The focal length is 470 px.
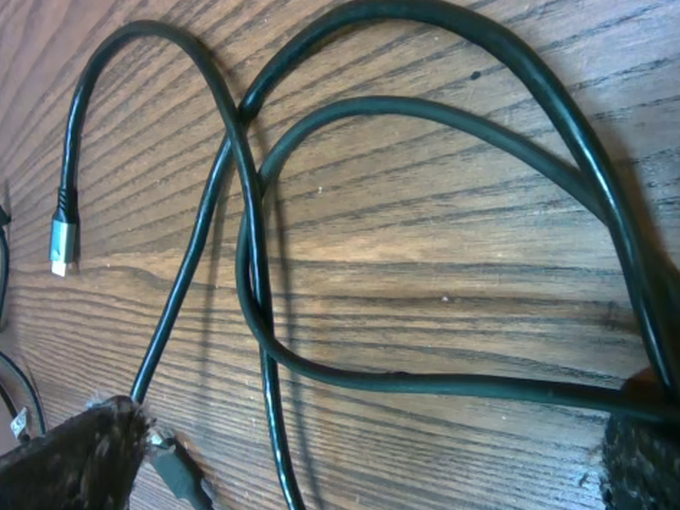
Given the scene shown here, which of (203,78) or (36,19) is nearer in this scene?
(203,78)

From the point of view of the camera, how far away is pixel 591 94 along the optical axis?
85 mm

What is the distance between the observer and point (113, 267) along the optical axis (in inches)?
8.64

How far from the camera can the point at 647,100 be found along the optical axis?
79 millimetres

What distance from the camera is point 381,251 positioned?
0.404 ft

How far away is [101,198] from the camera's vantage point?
0.215 m

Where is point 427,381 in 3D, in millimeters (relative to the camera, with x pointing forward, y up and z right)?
(119, -32, 23)

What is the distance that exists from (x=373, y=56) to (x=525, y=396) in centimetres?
8.8

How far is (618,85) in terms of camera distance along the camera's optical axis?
0.082 metres

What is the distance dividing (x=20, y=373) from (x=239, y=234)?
26.2 centimetres

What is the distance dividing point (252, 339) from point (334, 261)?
50mm

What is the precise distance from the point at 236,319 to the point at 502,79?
4.60 inches

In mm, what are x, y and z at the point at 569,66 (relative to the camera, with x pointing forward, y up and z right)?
(87, 37, 45)

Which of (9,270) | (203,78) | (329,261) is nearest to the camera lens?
(329,261)

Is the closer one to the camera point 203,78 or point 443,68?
point 443,68

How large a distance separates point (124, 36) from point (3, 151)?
149 mm

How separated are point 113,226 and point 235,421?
0.332 feet

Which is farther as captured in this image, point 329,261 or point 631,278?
point 329,261

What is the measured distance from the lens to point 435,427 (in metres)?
0.122

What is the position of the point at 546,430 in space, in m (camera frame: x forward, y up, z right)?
(0.102, -0.040, 0.047)

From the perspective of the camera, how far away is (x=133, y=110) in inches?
7.35

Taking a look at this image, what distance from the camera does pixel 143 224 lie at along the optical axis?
0.197 metres

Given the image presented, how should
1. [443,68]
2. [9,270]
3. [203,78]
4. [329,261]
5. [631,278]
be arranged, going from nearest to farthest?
[631,278]
[443,68]
[329,261]
[203,78]
[9,270]
